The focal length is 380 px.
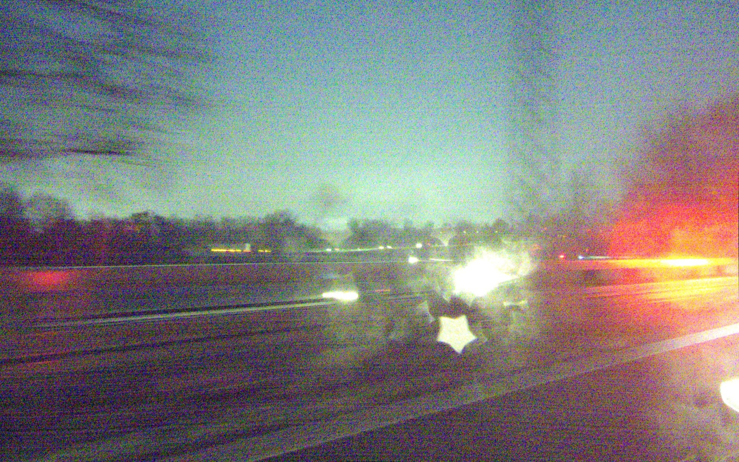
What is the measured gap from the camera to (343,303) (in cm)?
2217

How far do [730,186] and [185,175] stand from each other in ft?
96.9

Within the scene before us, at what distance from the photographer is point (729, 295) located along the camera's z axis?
9.55m

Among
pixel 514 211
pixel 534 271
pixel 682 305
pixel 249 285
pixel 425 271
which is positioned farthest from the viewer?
pixel 514 211

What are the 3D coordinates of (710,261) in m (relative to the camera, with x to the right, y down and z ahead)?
(7.90, 0.63, 8.85)

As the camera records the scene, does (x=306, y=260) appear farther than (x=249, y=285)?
Yes

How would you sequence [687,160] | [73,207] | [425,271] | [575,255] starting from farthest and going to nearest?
[687,160]
[73,207]
[575,255]
[425,271]

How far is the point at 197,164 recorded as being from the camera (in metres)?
8.66

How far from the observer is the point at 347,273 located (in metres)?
4.16

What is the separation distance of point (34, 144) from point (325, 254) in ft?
25.1

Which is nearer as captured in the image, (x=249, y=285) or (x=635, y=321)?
(x=249, y=285)

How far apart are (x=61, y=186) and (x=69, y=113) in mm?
5901

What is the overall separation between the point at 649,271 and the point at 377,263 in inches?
250

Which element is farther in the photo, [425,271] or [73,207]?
[73,207]

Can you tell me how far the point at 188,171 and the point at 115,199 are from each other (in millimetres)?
5371

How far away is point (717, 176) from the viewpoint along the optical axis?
23.6m

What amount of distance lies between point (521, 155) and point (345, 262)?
17.1 metres

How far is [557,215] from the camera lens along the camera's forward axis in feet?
62.0

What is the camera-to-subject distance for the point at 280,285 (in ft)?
12.1

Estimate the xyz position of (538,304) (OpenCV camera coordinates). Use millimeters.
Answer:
(2380, 975, 5430)

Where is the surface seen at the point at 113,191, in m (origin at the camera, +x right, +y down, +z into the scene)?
(-7.67, -1.20, 11.22)

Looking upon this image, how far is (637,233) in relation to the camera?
3304cm

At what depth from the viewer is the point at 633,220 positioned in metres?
35.1
